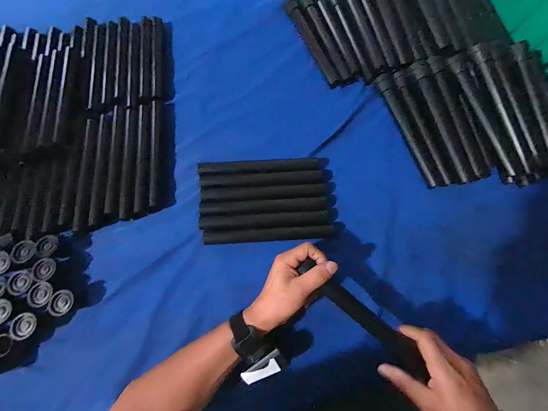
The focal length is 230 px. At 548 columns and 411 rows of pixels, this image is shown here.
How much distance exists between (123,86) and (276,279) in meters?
0.500

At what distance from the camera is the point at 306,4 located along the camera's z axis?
0.555 m

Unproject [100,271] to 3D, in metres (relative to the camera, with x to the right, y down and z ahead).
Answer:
(-0.288, 0.111, 0.390)

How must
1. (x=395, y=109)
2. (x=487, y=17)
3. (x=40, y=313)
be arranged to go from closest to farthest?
(x=40, y=313) → (x=395, y=109) → (x=487, y=17)

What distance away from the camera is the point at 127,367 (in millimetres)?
361

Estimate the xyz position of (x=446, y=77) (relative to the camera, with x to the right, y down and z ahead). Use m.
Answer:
(0.336, -0.249, 0.457)

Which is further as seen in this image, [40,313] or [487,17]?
[487,17]

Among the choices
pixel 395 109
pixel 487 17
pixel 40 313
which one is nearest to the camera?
pixel 40 313

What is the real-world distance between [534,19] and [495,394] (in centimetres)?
129.0

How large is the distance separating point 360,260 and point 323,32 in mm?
509

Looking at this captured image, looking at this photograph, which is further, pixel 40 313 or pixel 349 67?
pixel 349 67

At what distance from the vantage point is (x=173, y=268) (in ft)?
1.296

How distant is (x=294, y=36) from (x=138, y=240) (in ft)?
1.800

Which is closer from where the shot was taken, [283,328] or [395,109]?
[283,328]

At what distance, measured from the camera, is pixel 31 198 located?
1.353 feet

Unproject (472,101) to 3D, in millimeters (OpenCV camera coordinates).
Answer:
(377, -197, 445)

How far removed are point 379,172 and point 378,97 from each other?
0.162 meters

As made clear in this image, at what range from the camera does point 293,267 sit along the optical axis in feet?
1.069

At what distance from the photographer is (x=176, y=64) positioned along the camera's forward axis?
52.2 centimetres

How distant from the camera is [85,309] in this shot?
0.374 meters

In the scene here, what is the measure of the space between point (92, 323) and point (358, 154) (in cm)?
54.9

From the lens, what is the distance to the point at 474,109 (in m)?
0.443

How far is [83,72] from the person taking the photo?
48.9 centimetres
